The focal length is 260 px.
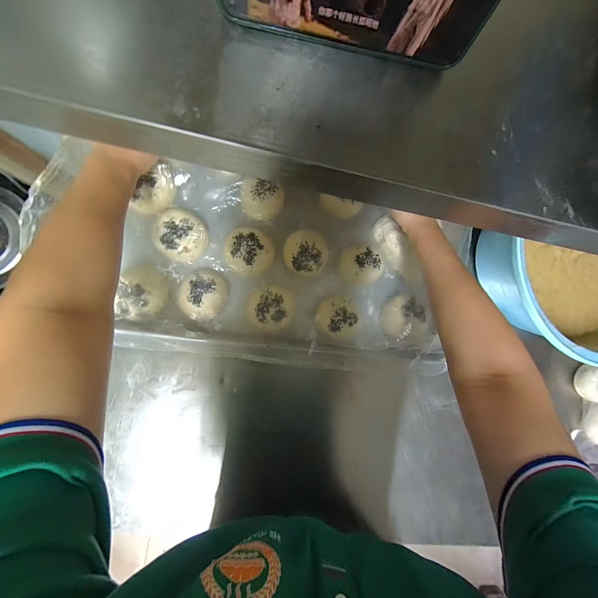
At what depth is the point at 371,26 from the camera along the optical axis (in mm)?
168

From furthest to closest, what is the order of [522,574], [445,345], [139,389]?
[139,389] > [445,345] > [522,574]

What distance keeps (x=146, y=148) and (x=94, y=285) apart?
0.231 m

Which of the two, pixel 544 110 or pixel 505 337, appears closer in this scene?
pixel 544 110

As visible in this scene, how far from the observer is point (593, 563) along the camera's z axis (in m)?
0.165

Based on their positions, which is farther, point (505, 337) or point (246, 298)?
point (246, 298)

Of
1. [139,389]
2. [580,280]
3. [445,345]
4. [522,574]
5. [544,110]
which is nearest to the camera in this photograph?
[522,574]

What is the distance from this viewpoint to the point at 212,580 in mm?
175

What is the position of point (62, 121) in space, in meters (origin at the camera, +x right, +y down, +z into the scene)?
(-0.236, -0.178, 0.264)

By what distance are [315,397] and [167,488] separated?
0.999 feet

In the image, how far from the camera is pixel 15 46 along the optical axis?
0.177m

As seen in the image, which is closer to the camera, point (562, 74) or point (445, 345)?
point (562, 74)

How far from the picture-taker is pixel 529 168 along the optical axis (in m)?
0.208

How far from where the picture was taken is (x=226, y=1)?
0.521 ft

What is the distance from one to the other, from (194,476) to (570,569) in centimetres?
45.1

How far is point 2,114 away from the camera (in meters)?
0.218

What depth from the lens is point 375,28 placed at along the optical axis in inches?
6.64

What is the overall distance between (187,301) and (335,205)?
0.951 feet

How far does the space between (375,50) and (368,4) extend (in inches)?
1.01

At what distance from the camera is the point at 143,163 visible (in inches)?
13.79

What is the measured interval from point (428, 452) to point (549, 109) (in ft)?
1.748

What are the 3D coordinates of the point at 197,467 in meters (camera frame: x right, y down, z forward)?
(-0.167, 0.278, 0.436)

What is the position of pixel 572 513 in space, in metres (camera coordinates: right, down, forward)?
(0.187, 0.146, 0.181)
